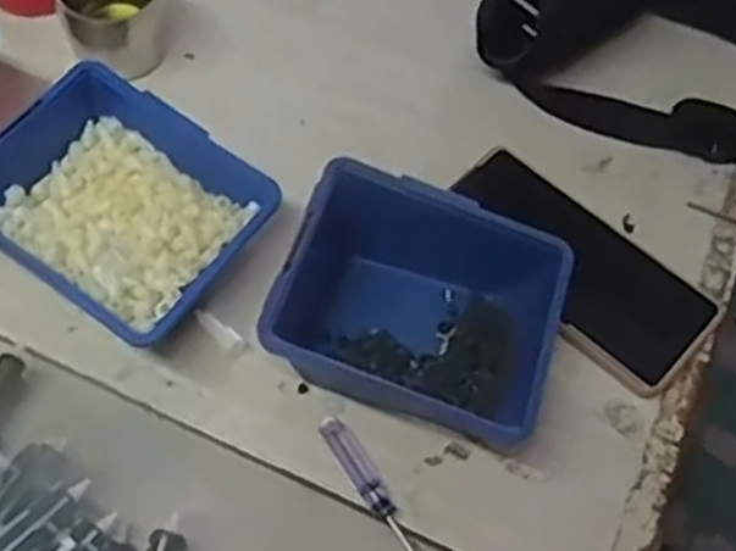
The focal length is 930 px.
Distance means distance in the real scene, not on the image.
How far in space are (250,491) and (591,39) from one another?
1.191 feet

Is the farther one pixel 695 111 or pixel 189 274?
pixel 695 111

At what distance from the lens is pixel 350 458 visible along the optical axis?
46.6 cm

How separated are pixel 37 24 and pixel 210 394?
287 millimetres

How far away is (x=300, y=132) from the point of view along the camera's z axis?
0.582 metres

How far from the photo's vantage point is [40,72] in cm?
59.7

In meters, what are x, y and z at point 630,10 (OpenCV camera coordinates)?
(0.173, -0.176, 0.617)

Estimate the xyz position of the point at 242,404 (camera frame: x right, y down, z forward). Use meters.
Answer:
(-0.066, 0.067, 0.484)

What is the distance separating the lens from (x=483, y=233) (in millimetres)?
494

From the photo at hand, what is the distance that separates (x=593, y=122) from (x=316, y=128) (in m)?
0.176

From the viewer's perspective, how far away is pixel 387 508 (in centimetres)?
45.6

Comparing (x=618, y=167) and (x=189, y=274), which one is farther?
(x=618, y=167)

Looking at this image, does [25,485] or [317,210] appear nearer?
[25,485]

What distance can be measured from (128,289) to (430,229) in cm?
16.3

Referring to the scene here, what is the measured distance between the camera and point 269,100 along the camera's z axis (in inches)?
23.31

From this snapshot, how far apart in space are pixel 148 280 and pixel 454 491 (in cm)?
19.5

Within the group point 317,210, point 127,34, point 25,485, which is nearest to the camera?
point 25,485

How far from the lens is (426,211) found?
1.626 ft

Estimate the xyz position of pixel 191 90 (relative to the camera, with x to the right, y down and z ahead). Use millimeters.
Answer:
(-113, -118, 591)

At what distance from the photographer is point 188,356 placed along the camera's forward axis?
492 millimetres

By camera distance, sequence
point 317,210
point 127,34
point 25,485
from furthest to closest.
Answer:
point 127,34, point 317,210, point 25,485

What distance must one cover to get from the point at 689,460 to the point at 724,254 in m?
0.729

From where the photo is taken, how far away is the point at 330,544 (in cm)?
44.8
